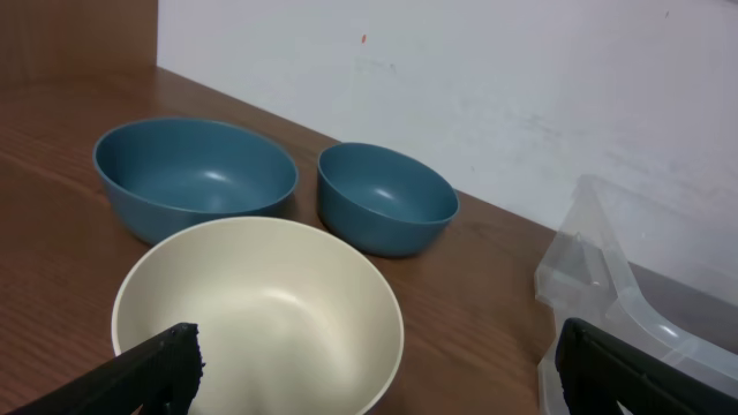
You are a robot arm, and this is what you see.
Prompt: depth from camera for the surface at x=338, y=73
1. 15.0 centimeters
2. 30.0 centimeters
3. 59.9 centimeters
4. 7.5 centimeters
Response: 3.

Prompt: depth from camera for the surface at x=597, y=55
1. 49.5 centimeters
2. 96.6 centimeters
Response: 1.

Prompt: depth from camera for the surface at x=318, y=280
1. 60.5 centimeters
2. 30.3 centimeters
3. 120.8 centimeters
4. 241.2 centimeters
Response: 2.

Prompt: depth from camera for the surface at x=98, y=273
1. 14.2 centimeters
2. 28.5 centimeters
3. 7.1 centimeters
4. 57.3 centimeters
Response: 2.

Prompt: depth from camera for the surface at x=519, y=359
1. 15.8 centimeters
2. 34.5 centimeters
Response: 2.

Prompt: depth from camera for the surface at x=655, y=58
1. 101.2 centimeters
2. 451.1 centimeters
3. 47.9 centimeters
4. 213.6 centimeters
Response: 3.

